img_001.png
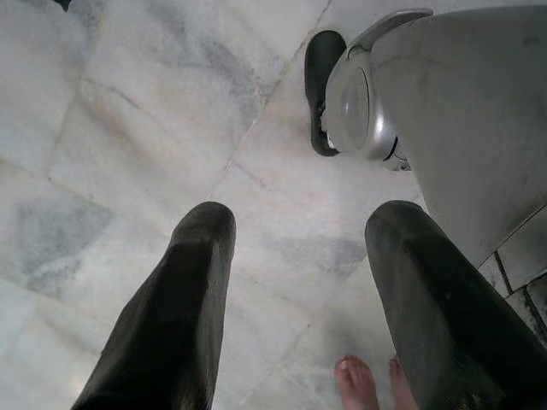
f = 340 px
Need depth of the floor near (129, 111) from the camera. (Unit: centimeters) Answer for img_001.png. 56.0 cm.
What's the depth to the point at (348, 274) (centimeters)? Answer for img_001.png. 65.0 cm.
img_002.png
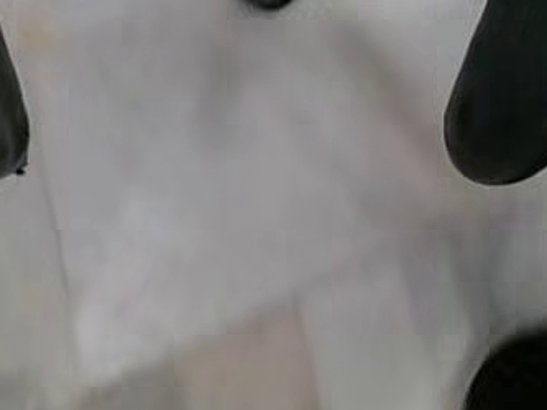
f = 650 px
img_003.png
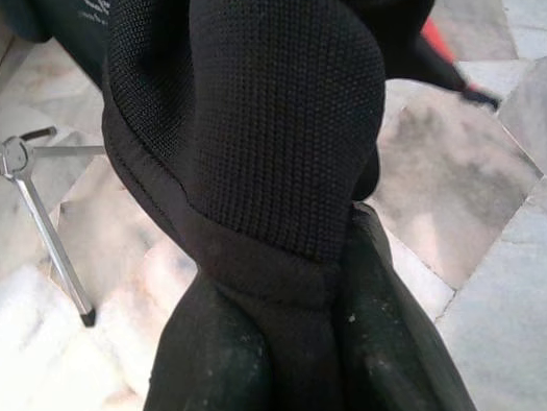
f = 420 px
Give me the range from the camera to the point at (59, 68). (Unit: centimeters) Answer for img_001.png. 53.7 cm.
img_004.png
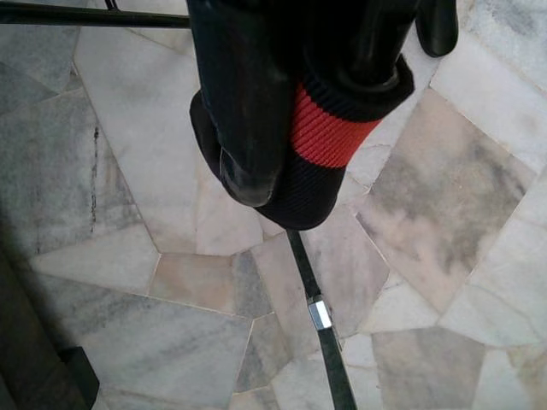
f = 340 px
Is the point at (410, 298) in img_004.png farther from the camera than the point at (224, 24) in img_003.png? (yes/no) Yes.
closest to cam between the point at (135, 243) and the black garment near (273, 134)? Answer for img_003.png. The black garment near (273, 134).
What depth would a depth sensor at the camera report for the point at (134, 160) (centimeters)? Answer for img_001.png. 59.0 cm.
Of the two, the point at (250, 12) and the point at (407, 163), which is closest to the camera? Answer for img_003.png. The point at (250, 12).
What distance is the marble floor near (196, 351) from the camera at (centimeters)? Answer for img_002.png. 63.5 cm.
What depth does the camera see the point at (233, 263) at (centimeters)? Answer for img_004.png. 73.7 cm.
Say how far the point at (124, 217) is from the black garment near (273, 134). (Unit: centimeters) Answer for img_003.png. 94.3 cm.
